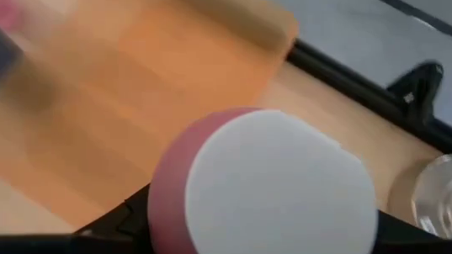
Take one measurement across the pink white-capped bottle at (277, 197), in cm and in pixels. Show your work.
Physical size ≈ 5.2 cm
Edges: (149, 197), (374, 197)
Size in the image = 374 − 149 = 225 px
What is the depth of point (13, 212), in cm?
25.2
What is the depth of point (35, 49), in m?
0.303
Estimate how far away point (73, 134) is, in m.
0.277
